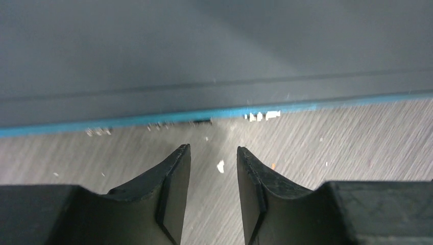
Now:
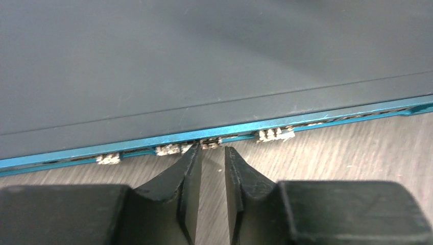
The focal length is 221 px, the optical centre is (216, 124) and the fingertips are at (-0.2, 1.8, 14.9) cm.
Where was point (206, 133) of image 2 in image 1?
[198, 115]
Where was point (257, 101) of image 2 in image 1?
[251, 87]
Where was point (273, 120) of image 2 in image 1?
[265, 107]
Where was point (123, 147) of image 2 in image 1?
[113, 124]
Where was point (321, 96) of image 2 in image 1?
[316, 86]
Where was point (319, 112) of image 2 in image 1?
[310, 101]
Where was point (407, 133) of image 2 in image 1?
[377, 113]
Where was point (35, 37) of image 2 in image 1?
out of view
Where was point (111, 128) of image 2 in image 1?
[98, 104]
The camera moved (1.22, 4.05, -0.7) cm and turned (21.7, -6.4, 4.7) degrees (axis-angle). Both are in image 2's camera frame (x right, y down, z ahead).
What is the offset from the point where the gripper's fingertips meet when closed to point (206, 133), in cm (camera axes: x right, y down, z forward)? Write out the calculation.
Same point in image 1: (198, 115)
Lens distortion: small
Without the rotation = (198, 115) rotated by (-21.7, 6.4, -4.7) degrees = (226, 202)
Parallax in y = 202 − 133 = 69 px
Pixels from centre = 202 − 124 = 78 px
Depth = (focal length × move down − pixels from centre × move ahead) / parallax = (221 × 4.05 − 78 × (-0.7)) / 69 = (895.05 − (-54.6)) / 69 = 949.65 / 69 = 13.8 cm
Right of the camera = (x − centre x) × depth / focal length = (206 − 216) × 13.8 / 221 = -0.6 cm
Down from the camera = (y − centre y) × depth / focal length = (133 − 124) × 13.8 / 221 = 0.6 cm
From the fingertips = (right, down, depth) − fingertips = (-0.6, 0.6, 13.8) − (-0.2, 1.8, 14.9) = (-0.4, -1.2, -1.1) cm
Between the fingers? maybe
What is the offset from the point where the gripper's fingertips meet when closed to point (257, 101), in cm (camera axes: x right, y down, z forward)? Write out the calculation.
Same point in image 1: (251, 87)
Lens distortion: small
Without the rotation = (251, 87) rotated by (-21.7, 6.4, -4.7) degrees = (278, 168)
Parallax in y = 168 − 101 = 67 px
Pixels from centre = 168 − 124 = 44 px
Depth = (focal length × move down − pixels from centre × move ahead) / parallax = (221 × 4.05 − 44 × (-0.7)) / 67 = (895.05 − (-30.8)) / 67 = 925.85 / 67 = 13.8 cm
Right of the camera = (x − centre x) × depth / focal length = (257 − 216) × 13.8 / 221 = 2.6 cm
Down from the camera = (y − centre y) × depth / focal length = (101 − 124) × 13.8 / 221 = -1.4 cm
From the fingertips = (right, down, depth) − fingertips = (2.6, -1.4, 13.8) − (-0.2, 1.8, 14.9) = (2.8, -3.2, -1.1) cm
Between the fingers? no
